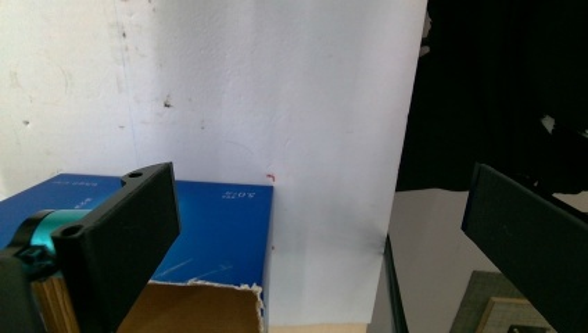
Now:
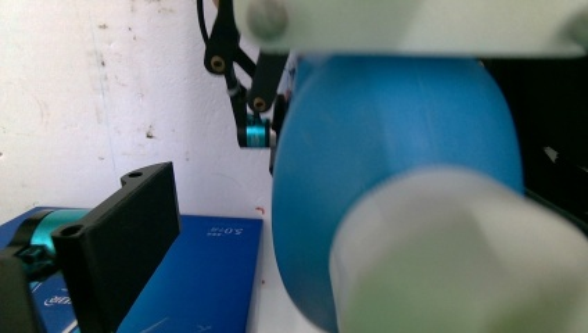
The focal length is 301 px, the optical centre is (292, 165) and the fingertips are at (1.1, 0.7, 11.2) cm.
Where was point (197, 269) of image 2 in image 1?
[215, 225]
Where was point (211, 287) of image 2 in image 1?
[229, 238]
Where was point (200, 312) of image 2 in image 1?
[221, 256]
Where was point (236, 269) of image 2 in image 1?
[251, 225]
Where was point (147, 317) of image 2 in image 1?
[174, 258]
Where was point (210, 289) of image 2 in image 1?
[228, 239]
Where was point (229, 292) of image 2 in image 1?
[246, 242]
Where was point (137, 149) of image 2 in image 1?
[156, 117]
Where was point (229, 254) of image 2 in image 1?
[243, 213]
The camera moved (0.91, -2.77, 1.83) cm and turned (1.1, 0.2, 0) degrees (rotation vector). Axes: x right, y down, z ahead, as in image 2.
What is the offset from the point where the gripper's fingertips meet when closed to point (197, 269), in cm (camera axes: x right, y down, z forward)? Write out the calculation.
In image 1: (215, 225)
Lens distortion: small
With the camera's turn undone = (215, 225) rotated by (-1.1, -0.2, 0) degrees = (214, 231)
Disparity in y = 231 - 269 = -38 px
Pixels from centre = 231 - 165 = 66 px
Depth = (focal length · move down - pixels from centre · move ahead) / disparity = (301 · (-2.77) - 66 · 1.83) / (-38) = (-833.77 - 120.78) / (-38) = -954.55 / (-38) = 25.1 cm
Right of the camera = (x - centre x) · depth / focal length = (197 - 292) · 25.1 / 301 = -7.9 cm
Down from the camera = (y - centre y) · depth / focal length = (269 - 165) · 25.1 / 301 = 8.7 cm
Offset = (right, down, depth) - fingertips = (-7.9, 8.7, 25.1) - (1.1, 0.7, 11.2) = (-9.0, 8.0, 13.9) cm
Would the fingertips close on that exact spot? no
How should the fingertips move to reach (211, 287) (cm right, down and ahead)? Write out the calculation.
In image 1: (229, 238)
Lens distortion: small
With the camera's turn undone = (229, 238) rotated by (-1.1, -0.2, 0) degrees = (228, 244)
Disparity in y = 244 - 287 = -43 px
Pixels from centre = 244 - 165 = 79 px
Depth = (focal length · move down - pixels from centre · move ahead) / disparity = (301 · (-2.77) - 79 · 1.83) / (-43) = (-833.77 - 144.57) / (-43) = -978.34 / (-43) = 22.8 cm
Right of the camera = (x - centre x) · depth / focal length = (211 - 292) · 22.8 / 301 = -6.1 cm
Down from the camera = (y - centre y) · depth / focal length = (287 - 165) · 22.8 / 301 = 9.2 cm
Offset = (right, down, depth) - fingertips = (-6.1, 9.2, 22.8) - (1.1, 0.7, 11.2) = (-7.2, 8.5, 11.6) cm
Would the fingertips close on that exact spot? no
